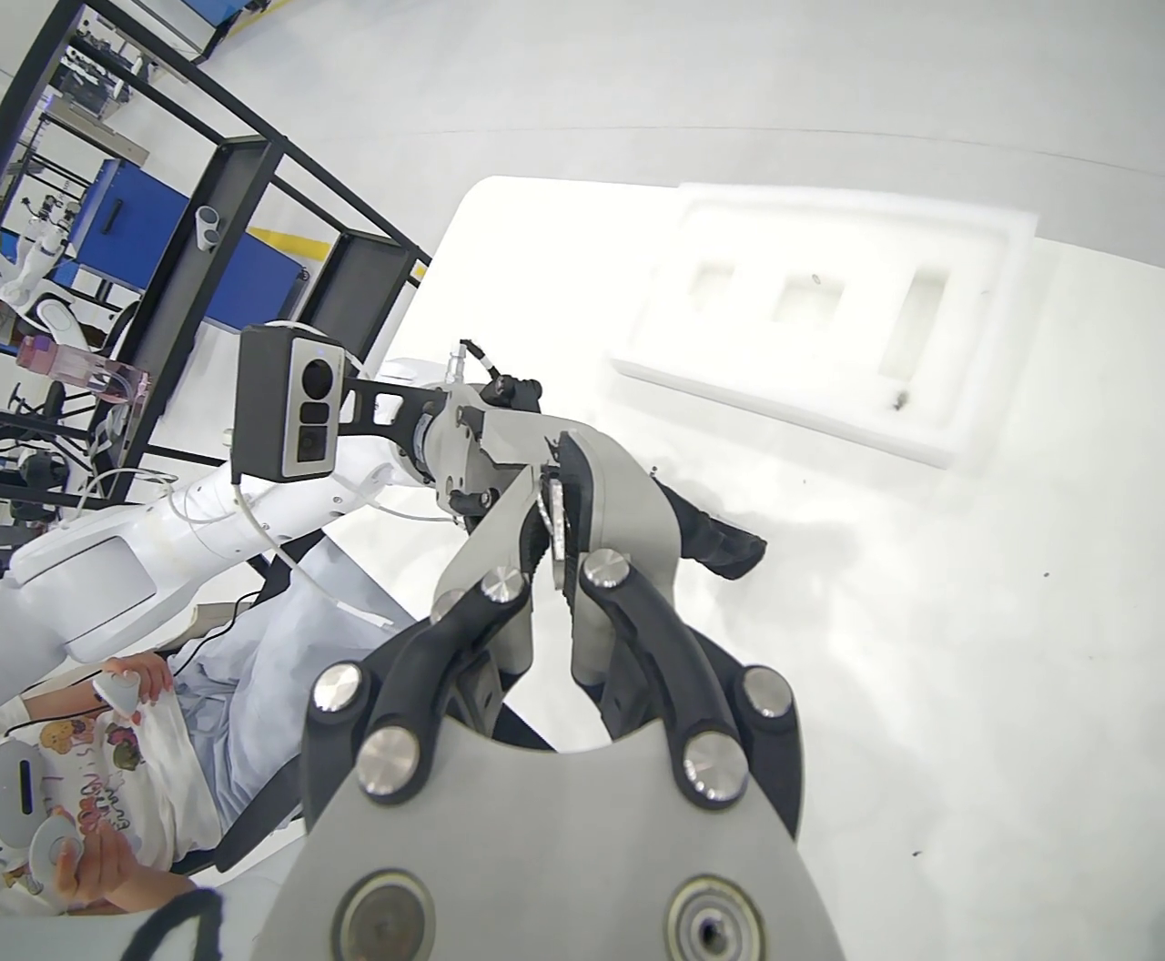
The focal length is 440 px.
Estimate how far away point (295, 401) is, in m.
0.19
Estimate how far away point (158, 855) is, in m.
0.54
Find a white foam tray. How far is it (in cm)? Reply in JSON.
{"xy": [984, 237], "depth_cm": 31.1}
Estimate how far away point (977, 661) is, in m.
0.29
